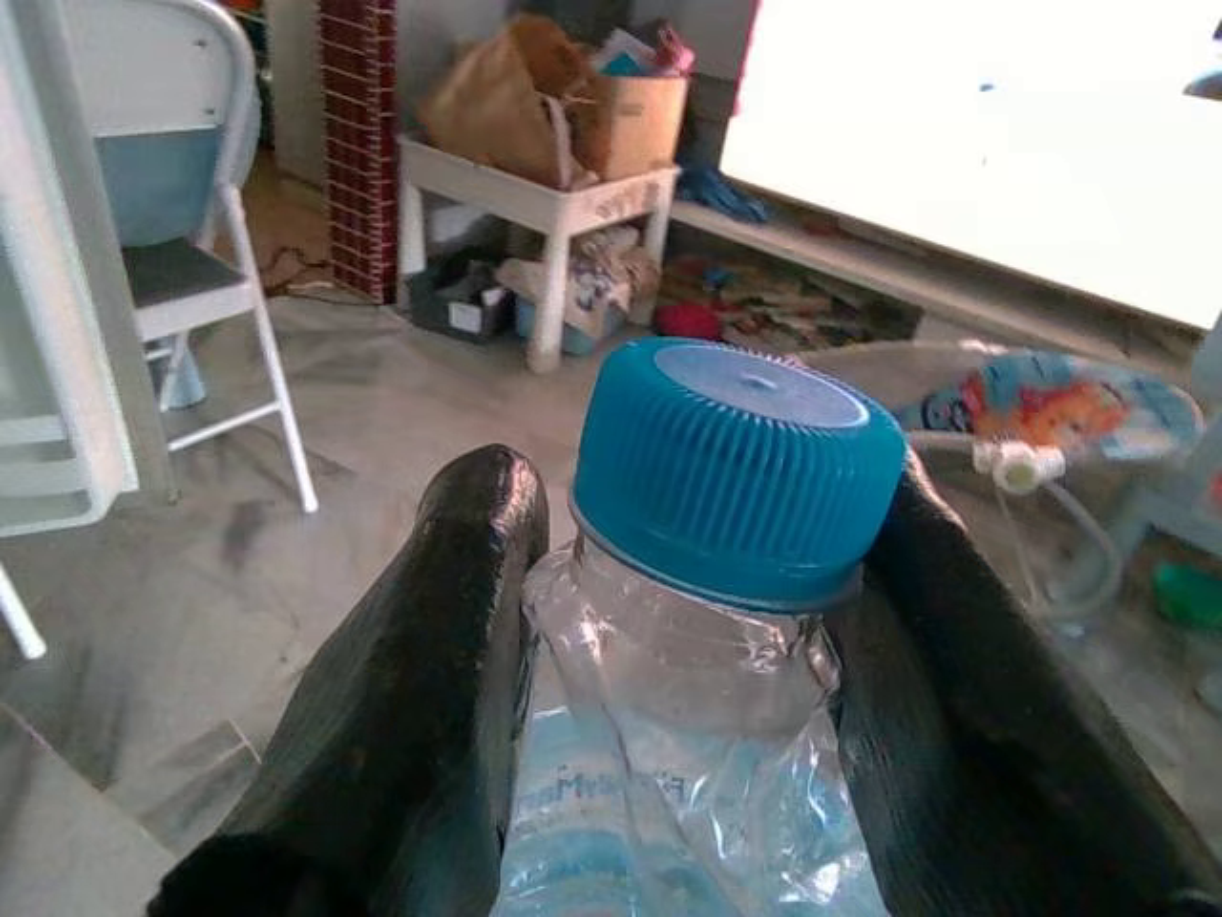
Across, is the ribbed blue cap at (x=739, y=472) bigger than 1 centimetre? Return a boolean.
True

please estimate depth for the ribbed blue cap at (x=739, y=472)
Depth: 0.064 metres.

